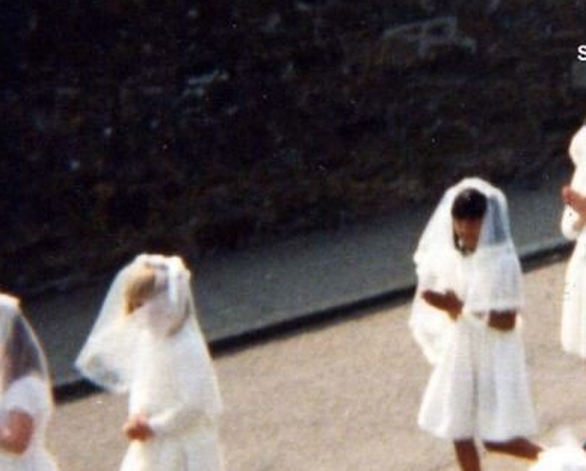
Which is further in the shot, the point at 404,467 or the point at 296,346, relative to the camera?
the point at 296,346

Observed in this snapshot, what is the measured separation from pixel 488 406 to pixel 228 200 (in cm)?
478

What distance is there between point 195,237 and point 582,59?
3.24 metres

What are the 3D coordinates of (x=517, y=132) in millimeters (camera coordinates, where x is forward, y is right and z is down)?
(12268, 1648, -761)

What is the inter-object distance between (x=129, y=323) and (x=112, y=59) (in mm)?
4509

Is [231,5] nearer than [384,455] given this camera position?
No

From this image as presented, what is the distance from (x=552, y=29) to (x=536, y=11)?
190 millimetres

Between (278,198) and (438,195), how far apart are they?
1.24m

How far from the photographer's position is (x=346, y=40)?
38.2ft

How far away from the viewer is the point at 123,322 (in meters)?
6.85

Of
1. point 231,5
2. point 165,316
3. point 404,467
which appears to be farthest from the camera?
point 231,5

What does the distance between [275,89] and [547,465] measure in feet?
22.8

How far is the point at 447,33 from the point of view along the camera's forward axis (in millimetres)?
11945

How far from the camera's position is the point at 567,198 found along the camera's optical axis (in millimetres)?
7651

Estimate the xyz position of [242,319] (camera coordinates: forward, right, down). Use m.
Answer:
(10.34, -0.31, 0.51)

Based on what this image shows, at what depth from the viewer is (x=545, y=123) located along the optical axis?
12.3 metres

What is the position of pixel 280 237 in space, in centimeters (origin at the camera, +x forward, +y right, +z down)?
(1174, -9, 2)

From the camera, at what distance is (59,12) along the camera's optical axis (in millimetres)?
10836

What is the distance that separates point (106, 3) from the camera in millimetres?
10950

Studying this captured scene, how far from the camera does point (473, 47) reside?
12.0 metres

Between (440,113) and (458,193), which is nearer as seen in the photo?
(458,193)

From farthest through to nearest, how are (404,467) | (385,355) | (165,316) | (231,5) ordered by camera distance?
1. (231,5)
2. (385,355)
3. (404,467)
4. (165,316)

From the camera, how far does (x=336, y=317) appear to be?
10263 millimetres
